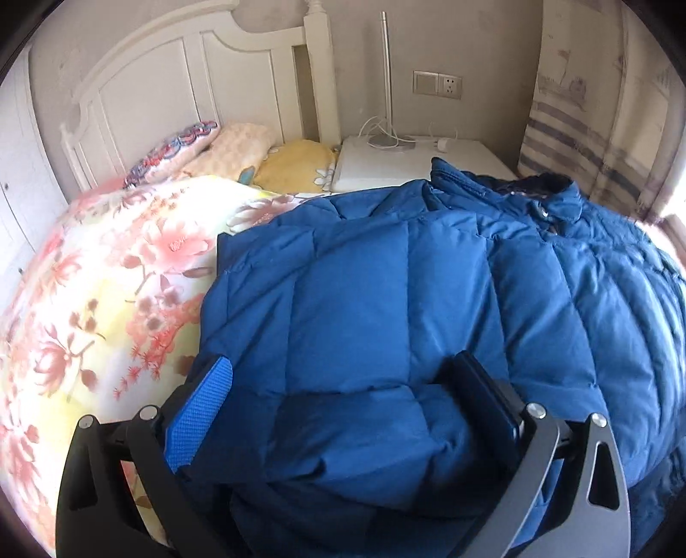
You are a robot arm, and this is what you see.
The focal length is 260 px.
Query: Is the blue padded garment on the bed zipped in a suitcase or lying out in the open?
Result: lying out in the open
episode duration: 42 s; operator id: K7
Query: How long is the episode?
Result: 42 s
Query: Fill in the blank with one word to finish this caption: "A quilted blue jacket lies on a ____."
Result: bed
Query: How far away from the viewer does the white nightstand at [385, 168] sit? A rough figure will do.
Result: 63 cm
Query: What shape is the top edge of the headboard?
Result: It rises in a smooth curve from its lower outer end.
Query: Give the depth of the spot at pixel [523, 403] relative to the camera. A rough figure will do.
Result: 7 cm
